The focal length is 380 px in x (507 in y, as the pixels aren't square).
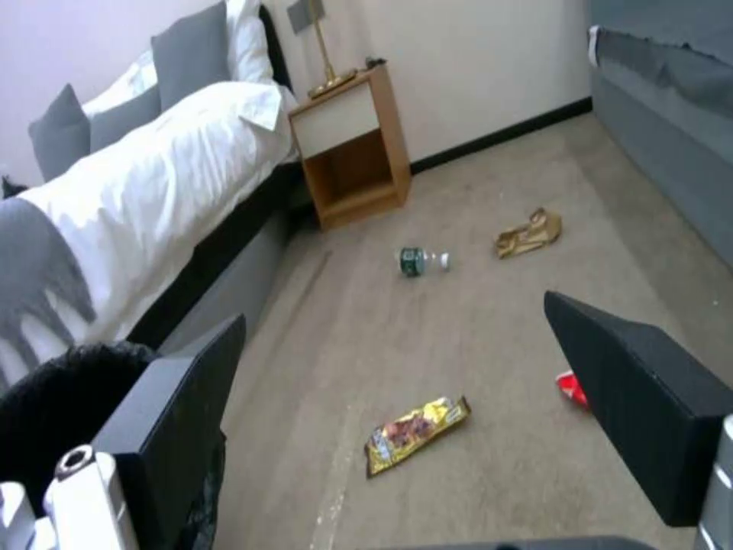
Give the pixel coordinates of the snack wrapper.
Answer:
[417, 433]

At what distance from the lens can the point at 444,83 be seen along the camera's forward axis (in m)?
1.74

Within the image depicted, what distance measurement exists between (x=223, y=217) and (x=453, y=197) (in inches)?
34.07

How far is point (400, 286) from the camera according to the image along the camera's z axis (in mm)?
1148

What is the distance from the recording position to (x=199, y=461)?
0.09 m

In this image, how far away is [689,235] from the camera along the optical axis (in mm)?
823

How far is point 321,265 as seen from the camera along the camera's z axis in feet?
4.95

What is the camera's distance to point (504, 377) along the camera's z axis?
73.6cm

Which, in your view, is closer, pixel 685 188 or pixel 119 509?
pixel 119 509

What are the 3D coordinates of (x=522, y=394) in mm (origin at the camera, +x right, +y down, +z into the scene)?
(287, 170, 689)

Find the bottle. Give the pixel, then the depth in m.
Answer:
(421, 261), 1.139 m

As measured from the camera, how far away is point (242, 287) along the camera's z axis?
4.254 feet

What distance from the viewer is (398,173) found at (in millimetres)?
1680

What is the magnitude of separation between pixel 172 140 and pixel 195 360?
3.846 ft

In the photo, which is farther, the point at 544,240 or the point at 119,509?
the point at 544,240

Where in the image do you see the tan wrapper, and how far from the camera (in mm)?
(529, 234), 1020 mm

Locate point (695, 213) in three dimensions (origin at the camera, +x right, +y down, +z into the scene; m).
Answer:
(0.700, -0.091, 0.793)

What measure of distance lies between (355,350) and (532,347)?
0.43 m

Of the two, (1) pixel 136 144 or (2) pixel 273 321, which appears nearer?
(1) pixel 136 144

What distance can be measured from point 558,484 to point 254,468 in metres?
0.59
